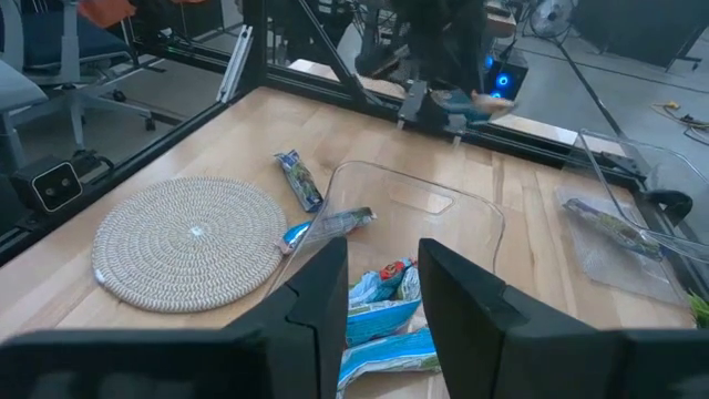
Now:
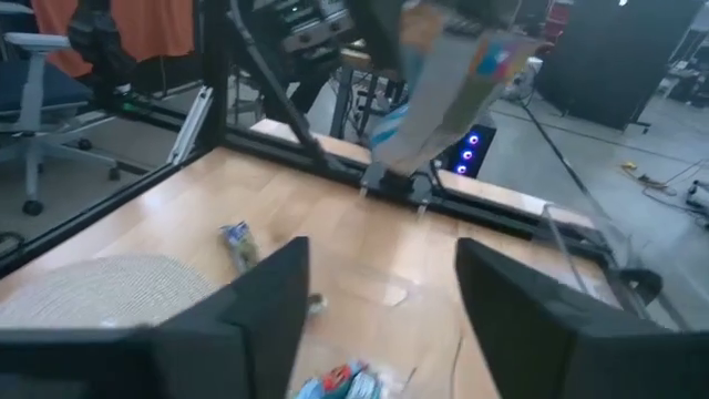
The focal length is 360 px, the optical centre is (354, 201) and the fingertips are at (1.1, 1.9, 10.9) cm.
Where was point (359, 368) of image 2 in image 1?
[410, 263]
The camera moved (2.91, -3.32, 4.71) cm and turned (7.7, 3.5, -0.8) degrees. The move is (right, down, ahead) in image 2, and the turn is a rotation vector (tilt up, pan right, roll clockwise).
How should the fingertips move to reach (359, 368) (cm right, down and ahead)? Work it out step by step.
Match in image 1: (410, 263)
Lens distortion: small
Corrected for the turn = (410, 263) rotated by (-7.7, -3.5, 0.8) degrees = (388, 314)
Parallax in y = 314 − 368 = -54 px
Pixels from centre = 314 − 201 = 113 px
Depth = (focal length × move down − pixels from centre × move ahead) ÷ parallax = (360 × (-3.32) − 113 × 4.71) ÷ (-54) = (-1195.2 − 532.23) ÷ (-54) = -1727.43 ÷ (-54) = 32.0 cm
Right of the camera ≈ 0.4 cm
Down from the camera ≈ 15.0 cm
Offset = (right, down, depth) − fingertips = (0.4, 15.0, 32.0) − (1.1, 1.9, 10.9) = (-0.7, 13.1, 21.1) cm
Between the fingers? no
